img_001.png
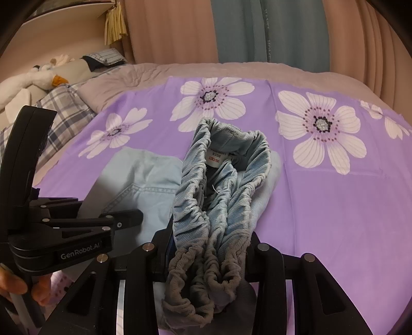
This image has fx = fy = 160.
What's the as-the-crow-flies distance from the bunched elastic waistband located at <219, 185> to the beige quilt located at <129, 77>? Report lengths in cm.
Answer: 95.9
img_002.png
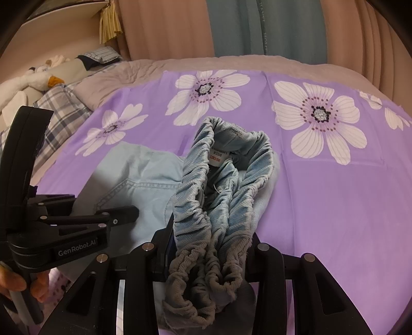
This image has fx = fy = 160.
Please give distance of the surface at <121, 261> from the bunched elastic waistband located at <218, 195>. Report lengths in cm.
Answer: 7.7
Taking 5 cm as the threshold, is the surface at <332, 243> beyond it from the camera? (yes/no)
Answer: Yes
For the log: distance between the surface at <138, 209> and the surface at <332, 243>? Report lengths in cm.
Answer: 20.0
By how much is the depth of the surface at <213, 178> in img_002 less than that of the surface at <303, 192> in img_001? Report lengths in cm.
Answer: 5.2
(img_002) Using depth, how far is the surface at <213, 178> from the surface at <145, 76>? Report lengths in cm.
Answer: 97.6
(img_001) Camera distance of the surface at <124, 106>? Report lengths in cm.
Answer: 46.2
